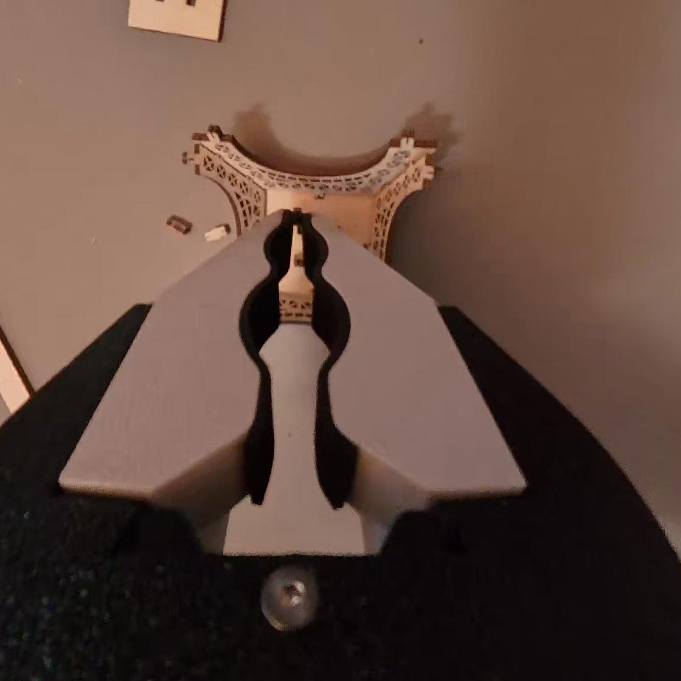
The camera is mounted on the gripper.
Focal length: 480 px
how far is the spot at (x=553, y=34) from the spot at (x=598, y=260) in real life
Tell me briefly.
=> Straight-line distance, the spot at (x=598, y=260) to the spot at (x=553, y=34): 70mm.
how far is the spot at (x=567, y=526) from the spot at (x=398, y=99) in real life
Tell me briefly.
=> Straight-line distance, the spot at (x=398, y=99) to the spot at (x=567, y=526): 126mm.
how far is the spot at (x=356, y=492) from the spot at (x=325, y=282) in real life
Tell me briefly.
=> Straight-line distance, the spot at (x=325, y=282) to the spot at (x=356, y=492): 44mm.
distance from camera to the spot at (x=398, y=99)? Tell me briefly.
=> From the viewpoint of this photo, the spot at (x=398, y=99) is 144mm away.
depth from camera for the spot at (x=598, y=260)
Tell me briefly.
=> The estimated depth of the spot at (x=598, y=260) from the camera is 158mm.
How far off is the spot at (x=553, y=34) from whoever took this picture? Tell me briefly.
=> The camera is separated from the spot at (x=553, y=34) by 134mm.
